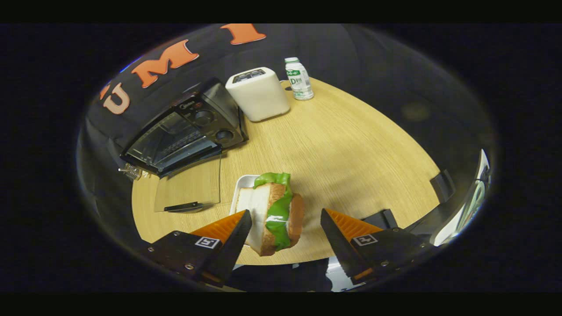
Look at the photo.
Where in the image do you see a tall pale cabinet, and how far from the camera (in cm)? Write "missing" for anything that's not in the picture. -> missing
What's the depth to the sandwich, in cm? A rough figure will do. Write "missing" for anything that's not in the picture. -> 12 cm
